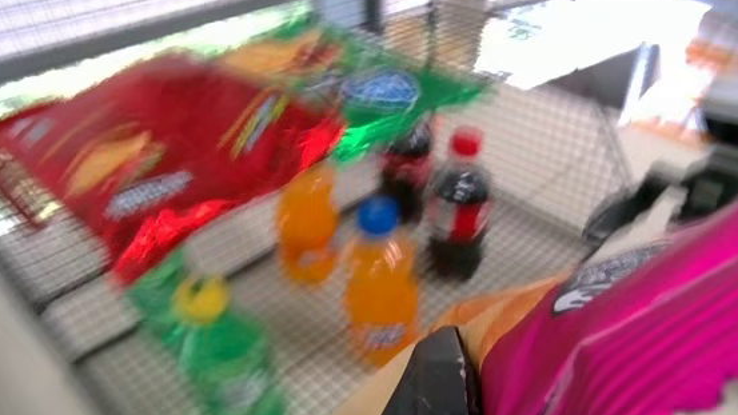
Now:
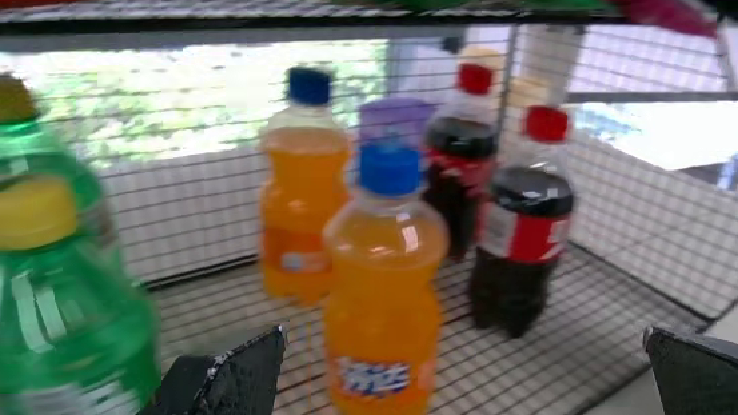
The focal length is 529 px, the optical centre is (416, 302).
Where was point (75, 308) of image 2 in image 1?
[237, 338]
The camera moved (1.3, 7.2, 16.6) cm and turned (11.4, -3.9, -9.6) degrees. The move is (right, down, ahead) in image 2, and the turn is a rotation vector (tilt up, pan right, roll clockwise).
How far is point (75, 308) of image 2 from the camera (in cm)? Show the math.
Match in image 1: (237, 338)
Lens distortion: small
Corrected for the turn = (237, 338) rotated by (-11.4, 3.9, 9.6) degrees = (259, 416)
Parallax in x = 259 - 75 = 184 px
Pixels from centre = 259 - 416 = -157 px
Depth = (focal length * move right - pixels from centre * move ahead) / parallax = (529 * 1.3 - (-157) * 16.6) / 184 = (687.7 - (-2606.2)) / 184 = 3293.9 / 184 = 17.9 cm
